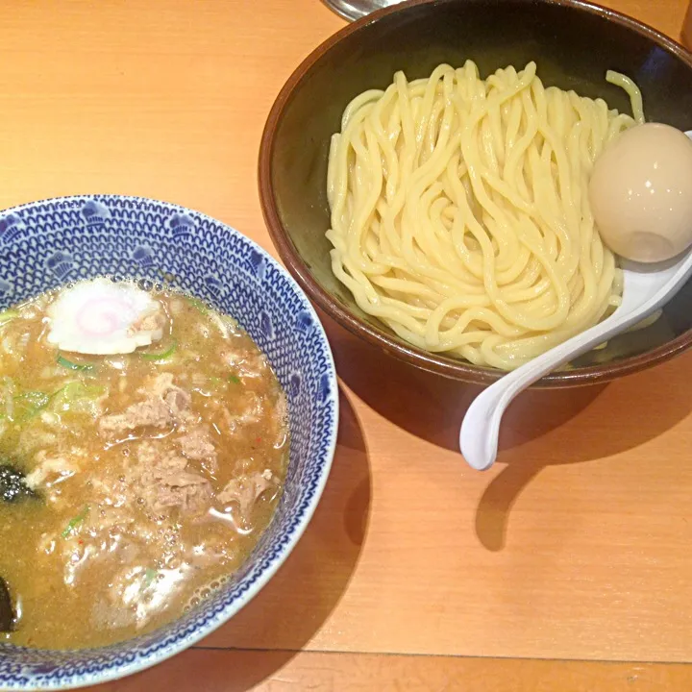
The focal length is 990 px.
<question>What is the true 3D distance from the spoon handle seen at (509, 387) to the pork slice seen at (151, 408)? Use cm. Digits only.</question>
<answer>15.6</answer>
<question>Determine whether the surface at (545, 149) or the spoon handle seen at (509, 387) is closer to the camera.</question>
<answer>spoon handle seen at (509, 387)</answer>
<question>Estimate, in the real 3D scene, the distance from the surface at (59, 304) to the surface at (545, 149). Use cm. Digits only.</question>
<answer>25.3</answer>
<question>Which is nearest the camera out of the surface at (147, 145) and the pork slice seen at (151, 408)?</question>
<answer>pork slice seen at (151, 408)</answer>
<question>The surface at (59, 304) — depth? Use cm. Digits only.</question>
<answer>46.4</answer>
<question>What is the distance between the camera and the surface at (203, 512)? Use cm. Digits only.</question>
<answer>41.9</answer>
